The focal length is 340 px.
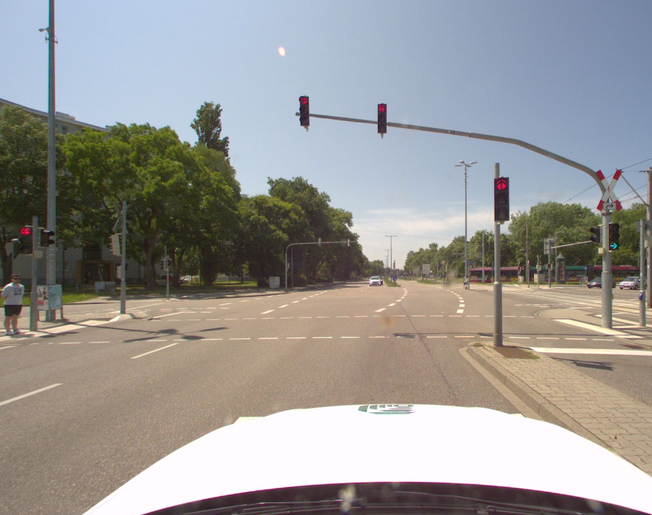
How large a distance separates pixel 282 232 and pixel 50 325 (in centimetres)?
3272

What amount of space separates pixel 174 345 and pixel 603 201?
14.0 m

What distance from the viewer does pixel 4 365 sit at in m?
7.22

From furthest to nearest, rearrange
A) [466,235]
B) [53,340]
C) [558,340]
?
[466,235], [53,340], [558,340]

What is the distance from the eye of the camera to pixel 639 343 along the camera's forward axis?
22.3ft

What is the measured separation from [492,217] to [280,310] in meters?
11.9

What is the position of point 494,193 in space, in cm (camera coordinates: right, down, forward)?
(323, -121, 612)

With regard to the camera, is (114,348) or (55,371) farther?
(114,348)

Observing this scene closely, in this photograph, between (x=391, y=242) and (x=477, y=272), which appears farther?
(x=477, y=272)

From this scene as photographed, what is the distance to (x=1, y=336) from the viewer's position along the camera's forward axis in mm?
11108

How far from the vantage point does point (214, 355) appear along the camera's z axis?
7.03m

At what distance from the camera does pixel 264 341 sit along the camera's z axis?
8.32m

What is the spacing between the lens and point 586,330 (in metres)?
8.56

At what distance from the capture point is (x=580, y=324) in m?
9.66

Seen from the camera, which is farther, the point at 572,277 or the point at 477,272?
the point at 477,272

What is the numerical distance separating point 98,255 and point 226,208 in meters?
31.6

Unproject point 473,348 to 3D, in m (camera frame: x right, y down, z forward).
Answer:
(2.75, 1.66, 5.86)

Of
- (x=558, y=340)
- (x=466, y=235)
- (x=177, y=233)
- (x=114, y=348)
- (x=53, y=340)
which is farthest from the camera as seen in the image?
(x=177, y=233)

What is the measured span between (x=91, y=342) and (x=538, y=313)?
15.1 m

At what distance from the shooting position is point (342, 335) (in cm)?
845

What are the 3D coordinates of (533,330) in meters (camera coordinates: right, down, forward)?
(5.71, 1.99, 8.48)

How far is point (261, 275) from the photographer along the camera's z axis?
45332mm

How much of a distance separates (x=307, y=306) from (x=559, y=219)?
250 feet
